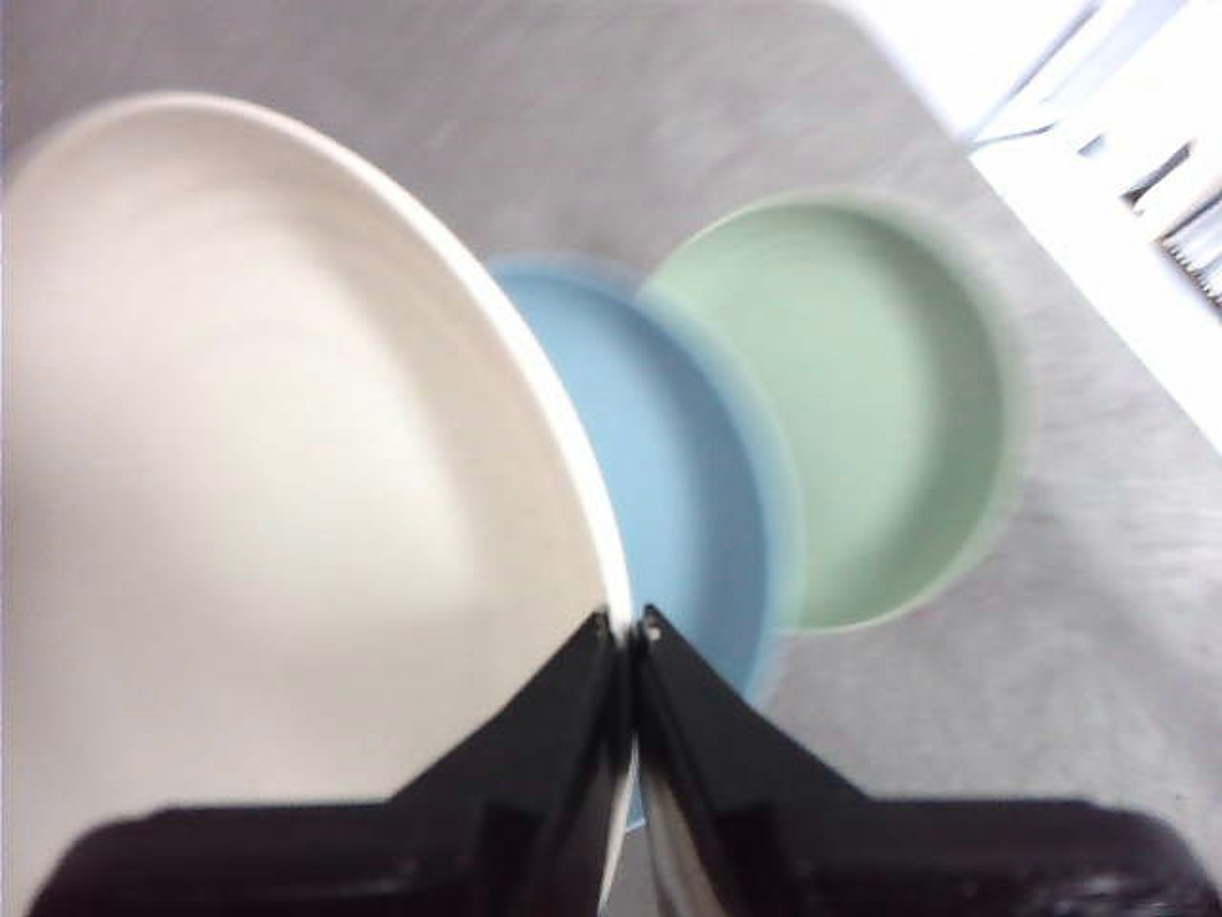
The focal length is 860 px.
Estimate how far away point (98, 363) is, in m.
0.176
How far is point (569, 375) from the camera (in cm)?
31.5
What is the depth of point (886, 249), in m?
0.388
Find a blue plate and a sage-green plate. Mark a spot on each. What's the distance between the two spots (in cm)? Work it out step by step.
Blue plate: pixel (690, 457), depth ≈ 29.4 cm
Sage-green plate: pixel (863, 333), depth ≈ 40.4 cm
Difference across the image ≈ 10.6 cm
Depth difference = 40.4 - 29.4 = 11.0 cm
Total distance = sqrt(difference across the image^2 + depth difference^2) = sqrt(10.6^2 + 11.0^2) = 15.3 cm
